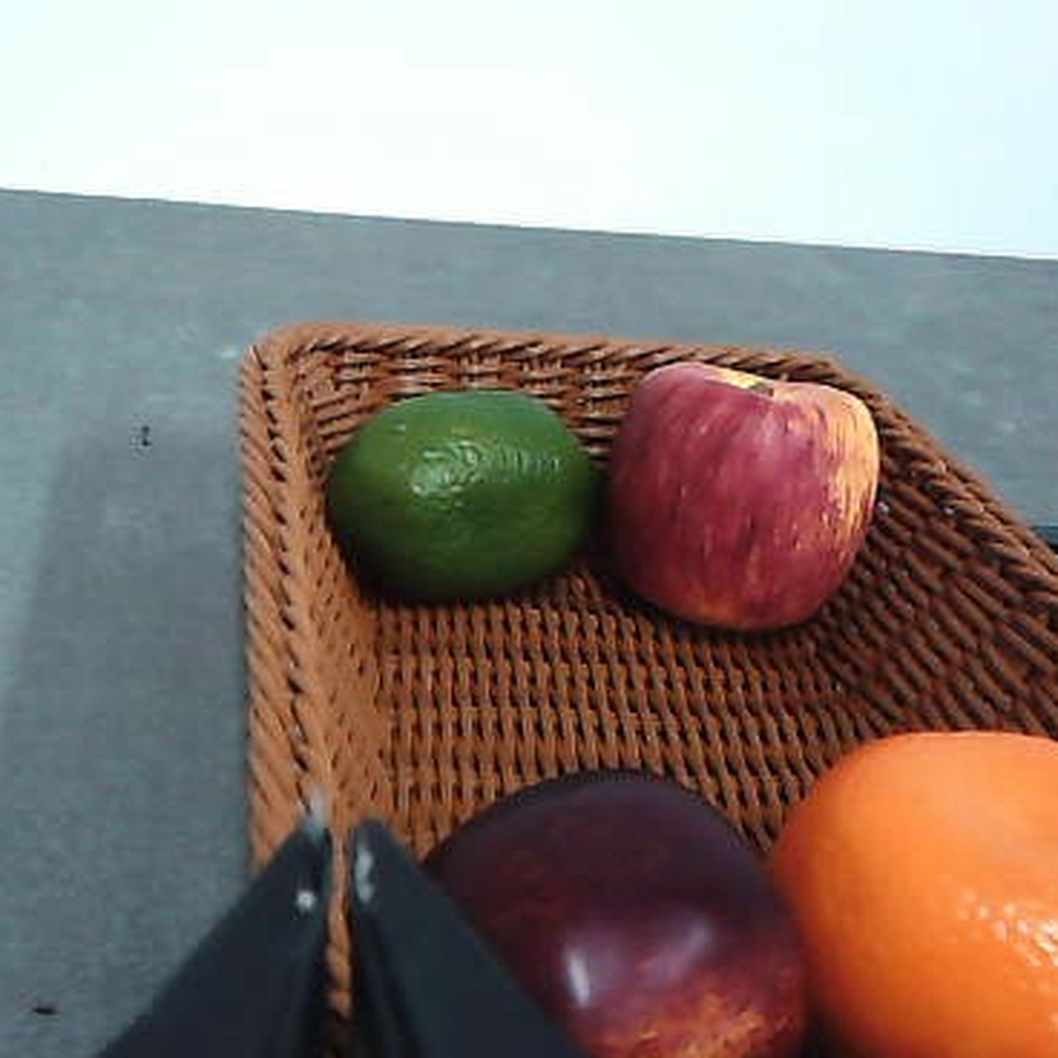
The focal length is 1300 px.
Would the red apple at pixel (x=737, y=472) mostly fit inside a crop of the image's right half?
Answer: Yes
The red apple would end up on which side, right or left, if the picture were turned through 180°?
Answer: Left
